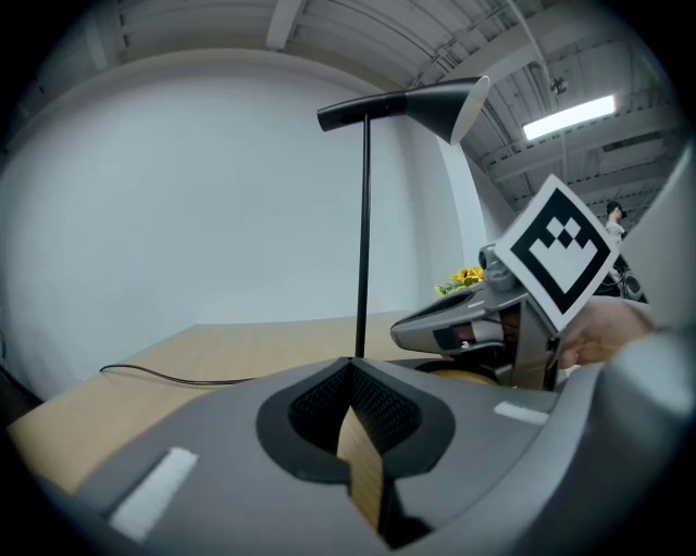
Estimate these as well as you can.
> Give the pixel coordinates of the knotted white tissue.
Knotted white tissue not found.
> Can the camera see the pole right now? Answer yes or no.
Yes.
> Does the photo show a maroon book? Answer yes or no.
No.
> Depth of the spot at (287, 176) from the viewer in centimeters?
66.0 centimeters.
